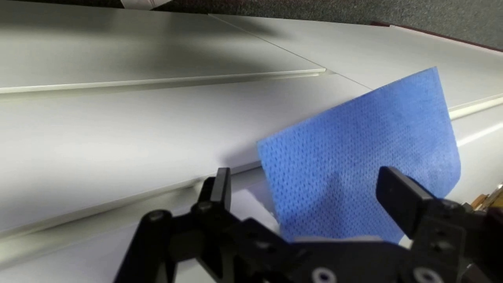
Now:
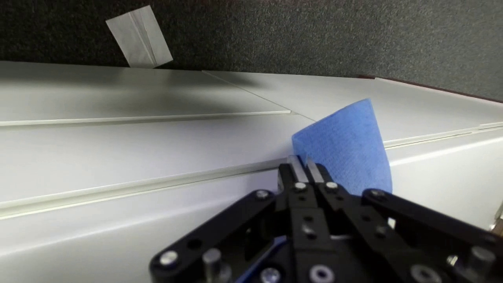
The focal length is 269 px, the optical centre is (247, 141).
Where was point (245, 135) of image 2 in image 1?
[291, 104]
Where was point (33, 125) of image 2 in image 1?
[31, 92]
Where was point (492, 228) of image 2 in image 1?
[500, 188]
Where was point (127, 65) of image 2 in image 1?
[121, 5]
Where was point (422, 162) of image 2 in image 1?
[488, 136]
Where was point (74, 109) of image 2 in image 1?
[78, 68]
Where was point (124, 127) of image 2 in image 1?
[147, 95]
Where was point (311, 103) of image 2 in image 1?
[342, 58]
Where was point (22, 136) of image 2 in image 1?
[21, 110]
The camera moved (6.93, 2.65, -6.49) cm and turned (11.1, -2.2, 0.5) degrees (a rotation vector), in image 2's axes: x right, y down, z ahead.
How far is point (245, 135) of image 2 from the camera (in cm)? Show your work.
Same point in image 1: (291, 104)
Lens distortion: small
With the camera's turn undone = (291, 104) rotated by (-11.1, 2.2, -0.5) degrees = (301, 156)
Shift in x = 301 - 245 = 56 px
Pixels from centre = 301 - 247 = 54 px
Depth = (focal length * move right - pixels from centre * move ahead) / shift = (269 * 6.93 - 54 * (-6.49)) / 56 = (1864.17 - (-350.46)) / 56 = 2214.63 / 56 = 39.5 cm
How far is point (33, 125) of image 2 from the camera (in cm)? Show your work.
Same point in image 1: (31, 92)
Lens distortion: small
With the camera's turn undone = (31, 92) rotated by (-11.1, 2.2, -0.5) degrees = (50, 147)
Shift in y = 147 - 125 = 22 px
Pixels from centre = 147 - 141 = 6 px
Depth = (focal length * move down - pixels from centre * move ahead) / shift = (269 * 2.65 - 6 * (-6.49)) / 22 = (712.85 - (-38.94)) / 22 = 751.79 / 22 = 34.2 cm
